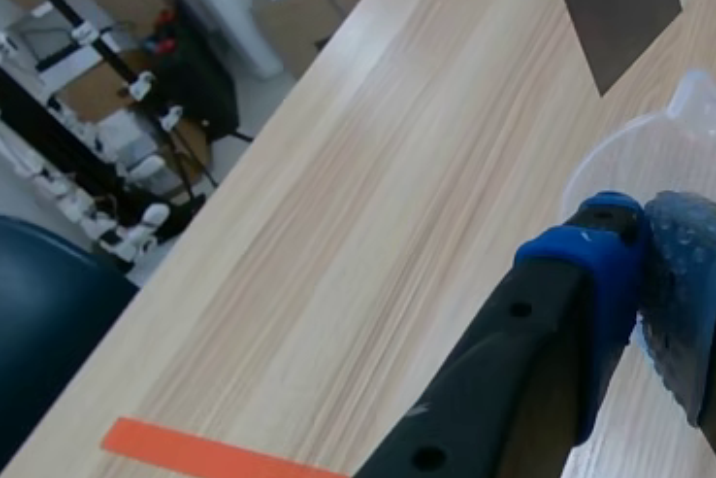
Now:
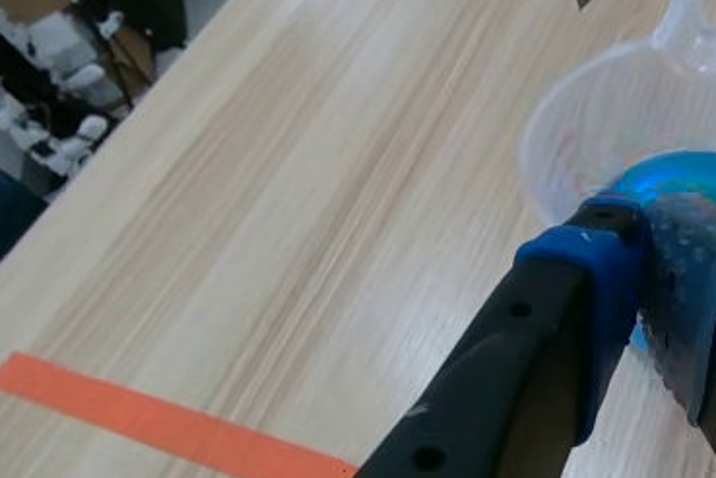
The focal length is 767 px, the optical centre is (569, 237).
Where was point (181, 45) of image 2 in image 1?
[238, 134]
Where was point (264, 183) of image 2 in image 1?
[333, 255]
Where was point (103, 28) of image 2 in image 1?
[164, 122]
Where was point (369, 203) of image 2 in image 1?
[427, 267]
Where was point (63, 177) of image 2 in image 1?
[130, 263]
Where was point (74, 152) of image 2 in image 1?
[139, 239]
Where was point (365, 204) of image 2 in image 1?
[424, 268]
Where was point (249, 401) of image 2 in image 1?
[331, 448]
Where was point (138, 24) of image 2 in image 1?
[196, 116]
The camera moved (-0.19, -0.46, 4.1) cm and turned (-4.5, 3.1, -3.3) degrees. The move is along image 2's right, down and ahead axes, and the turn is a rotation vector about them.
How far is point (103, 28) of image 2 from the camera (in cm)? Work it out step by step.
In image 1: (164, 122)
Lens distortion: small
Without the rotation = (164, 122) rotated by (4.5, -3.1, 3.3) degrees = (111, 29)
Shift in x = 111 - 103 = 8 px, too small to triangulate
Estimated depth ~ 153.8 cm
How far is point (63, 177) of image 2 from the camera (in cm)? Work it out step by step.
In image 1: (130, 263)
Lens distortion: too large to triangulate
Estimated depth ~ 164.6 cm
